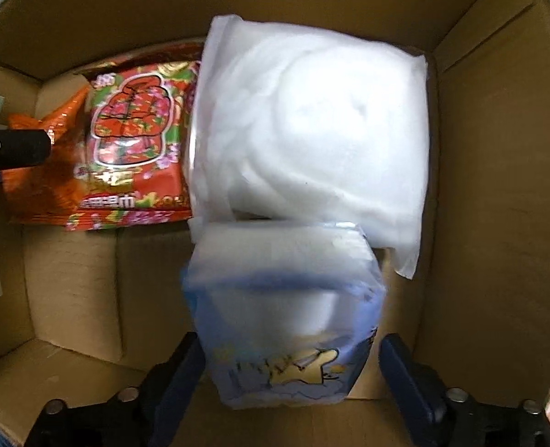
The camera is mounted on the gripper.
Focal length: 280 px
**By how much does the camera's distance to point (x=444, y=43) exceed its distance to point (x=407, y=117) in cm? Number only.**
2.4

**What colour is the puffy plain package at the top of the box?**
It is white.

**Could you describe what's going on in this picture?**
A camera looks down into a cardboard box holding a few soft, packaged items. There are shiny snack-style packets in one corner, a plain wrapped bundle beside them, and a pack with a cartoon design closer to the camera. Dark gripper parts reach in from the bottom edge, near the cartoon pack.

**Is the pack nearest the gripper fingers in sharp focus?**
No, it looks somewhat blurry, especially around its upper part.

